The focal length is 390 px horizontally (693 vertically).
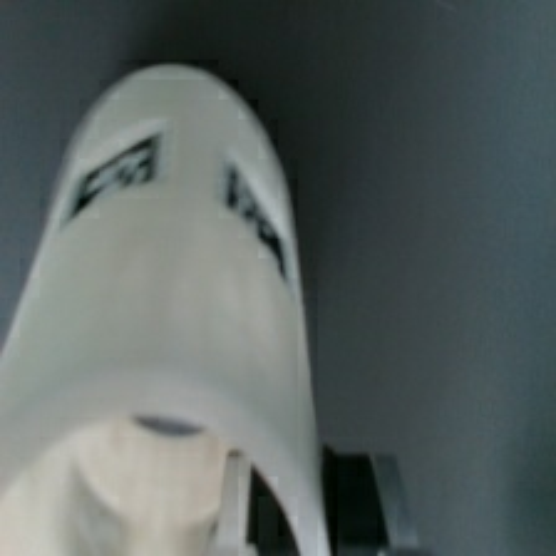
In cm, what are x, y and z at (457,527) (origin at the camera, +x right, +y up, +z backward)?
(8.2, -6.7, -18.5)

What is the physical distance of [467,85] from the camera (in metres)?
0.147

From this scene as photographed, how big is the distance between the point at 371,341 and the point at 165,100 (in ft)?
0.351

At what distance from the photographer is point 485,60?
145mm

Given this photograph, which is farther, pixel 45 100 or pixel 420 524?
pixel 420 524

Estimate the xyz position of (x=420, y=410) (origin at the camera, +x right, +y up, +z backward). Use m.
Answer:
(0.061, -0.034, -0.173)

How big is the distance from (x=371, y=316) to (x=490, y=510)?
80 mm

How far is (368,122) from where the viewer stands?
150 mm

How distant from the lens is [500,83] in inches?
5.76

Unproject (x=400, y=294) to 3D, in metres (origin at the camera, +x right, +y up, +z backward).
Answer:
(0.049, -0.005, -0.163)

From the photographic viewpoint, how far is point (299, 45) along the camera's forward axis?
0.476ft

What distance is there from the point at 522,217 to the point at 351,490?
118mm

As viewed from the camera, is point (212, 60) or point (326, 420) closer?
point (212, 60)

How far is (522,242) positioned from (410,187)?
0.156 feet

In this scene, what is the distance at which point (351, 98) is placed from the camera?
0.148 meters

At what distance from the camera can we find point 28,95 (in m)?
0.150

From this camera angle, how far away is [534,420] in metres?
0.173

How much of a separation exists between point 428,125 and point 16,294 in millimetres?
173

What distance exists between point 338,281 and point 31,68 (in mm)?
127

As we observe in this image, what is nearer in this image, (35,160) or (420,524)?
(35,160)

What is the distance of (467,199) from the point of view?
0.508 feet
